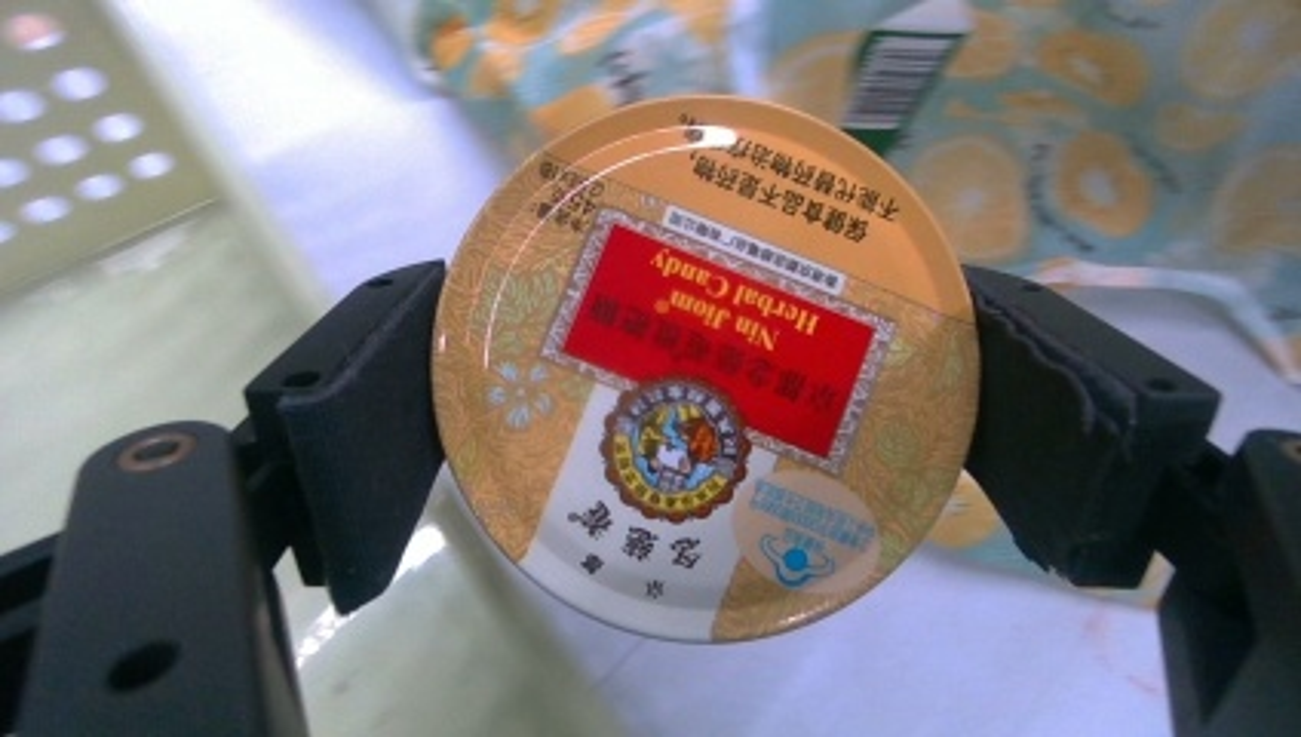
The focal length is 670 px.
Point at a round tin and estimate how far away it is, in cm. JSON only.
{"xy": [707, 330], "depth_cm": 7.9}
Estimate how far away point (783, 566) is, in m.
0.078
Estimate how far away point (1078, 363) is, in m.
0.069
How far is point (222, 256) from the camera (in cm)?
21.6
